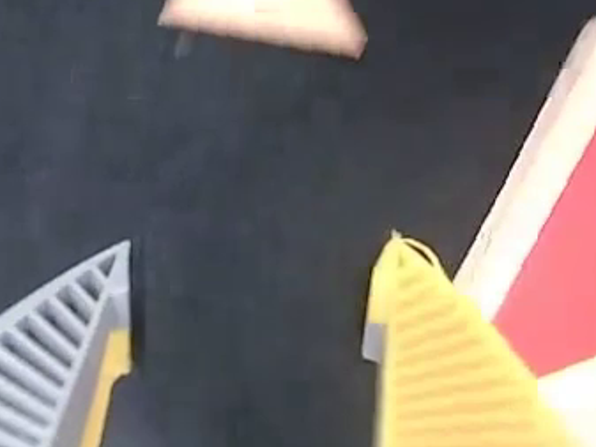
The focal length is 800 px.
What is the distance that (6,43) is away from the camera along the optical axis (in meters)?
0.180

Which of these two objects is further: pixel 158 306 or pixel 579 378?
pixel 579 378

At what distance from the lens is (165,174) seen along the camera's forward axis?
0.199m

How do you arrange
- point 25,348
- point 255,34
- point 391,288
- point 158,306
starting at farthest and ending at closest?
point 158,306, point 255,34, point 391,288, point 25,348

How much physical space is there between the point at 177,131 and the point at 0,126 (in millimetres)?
44

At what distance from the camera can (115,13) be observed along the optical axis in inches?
7.13

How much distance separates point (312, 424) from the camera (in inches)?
9.19

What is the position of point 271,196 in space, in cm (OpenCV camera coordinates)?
(-0.7, -0.7, 20.5)

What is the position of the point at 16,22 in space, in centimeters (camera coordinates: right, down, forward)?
(-6.5, -4.7, 17.9)

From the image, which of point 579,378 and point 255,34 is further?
point 579,378

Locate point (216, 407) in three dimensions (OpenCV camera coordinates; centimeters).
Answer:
(-2.3, 5.1, 22.8)

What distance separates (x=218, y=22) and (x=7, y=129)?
58 millimetres

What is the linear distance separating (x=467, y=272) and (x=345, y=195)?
3.7 cm

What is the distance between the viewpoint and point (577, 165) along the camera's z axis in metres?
0.206

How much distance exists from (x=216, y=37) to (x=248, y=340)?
82mm

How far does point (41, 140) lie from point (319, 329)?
0.089m

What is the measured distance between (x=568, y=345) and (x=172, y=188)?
4.34 inches

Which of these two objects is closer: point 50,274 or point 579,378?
point 50,274

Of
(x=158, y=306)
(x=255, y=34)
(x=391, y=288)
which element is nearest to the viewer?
(x=391, y=288)

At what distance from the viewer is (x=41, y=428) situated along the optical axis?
8.9 centimetres

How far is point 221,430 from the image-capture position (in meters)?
0.231

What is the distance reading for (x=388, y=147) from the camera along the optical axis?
203 mm

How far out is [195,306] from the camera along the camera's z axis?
0.215m
